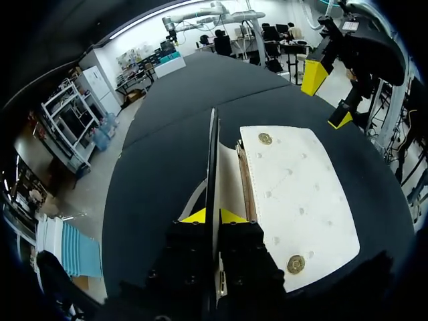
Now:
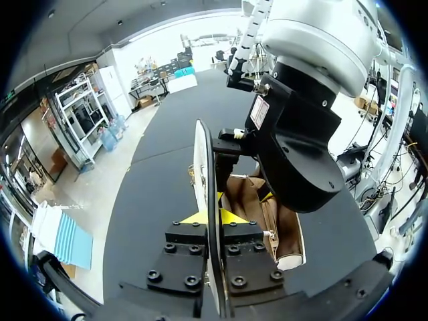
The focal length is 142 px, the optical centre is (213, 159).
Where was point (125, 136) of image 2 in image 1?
[117, 132]
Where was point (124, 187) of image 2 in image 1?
[116, 176]
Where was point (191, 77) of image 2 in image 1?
[179, 59]
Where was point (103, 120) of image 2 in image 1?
[93, 120]
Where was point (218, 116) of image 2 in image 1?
[215, 85]
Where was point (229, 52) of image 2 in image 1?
[213, 35]
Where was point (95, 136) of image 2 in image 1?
[87, 138]
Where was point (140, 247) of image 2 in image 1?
[141, 248]
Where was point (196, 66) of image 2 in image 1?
[181, 52]
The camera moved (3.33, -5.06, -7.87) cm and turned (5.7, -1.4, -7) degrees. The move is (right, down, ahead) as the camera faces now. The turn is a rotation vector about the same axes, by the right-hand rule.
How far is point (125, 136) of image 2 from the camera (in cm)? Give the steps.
In image 1: (117, 132)
Lens distortion: too large to triangulate
Depth ≈ 294.5 cm
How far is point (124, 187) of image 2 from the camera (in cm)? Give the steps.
In image 1: (116, 176)
Lens distortion: too large to triangulate
Depth ≈ 42.9 cm
